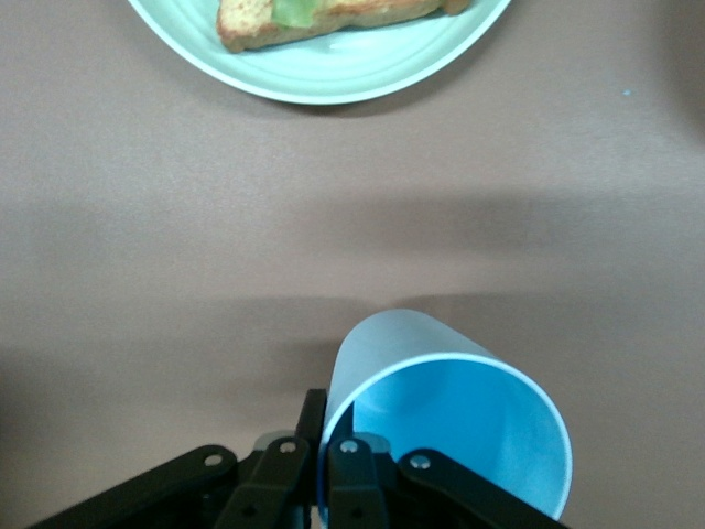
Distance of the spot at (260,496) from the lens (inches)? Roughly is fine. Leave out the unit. 4
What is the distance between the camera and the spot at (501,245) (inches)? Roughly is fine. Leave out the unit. 9
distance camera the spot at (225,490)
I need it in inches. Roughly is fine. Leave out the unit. 4
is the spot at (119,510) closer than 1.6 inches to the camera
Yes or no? No
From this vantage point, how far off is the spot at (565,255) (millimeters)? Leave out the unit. 227
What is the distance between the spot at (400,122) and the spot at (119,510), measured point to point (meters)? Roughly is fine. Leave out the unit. 0.19
